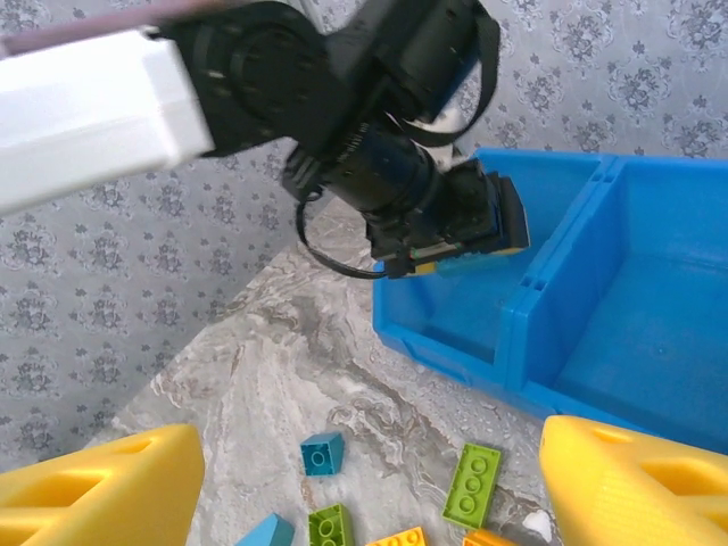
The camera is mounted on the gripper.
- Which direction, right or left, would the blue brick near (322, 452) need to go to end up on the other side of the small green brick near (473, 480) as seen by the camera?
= right
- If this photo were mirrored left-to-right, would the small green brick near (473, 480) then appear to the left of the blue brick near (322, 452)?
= yes
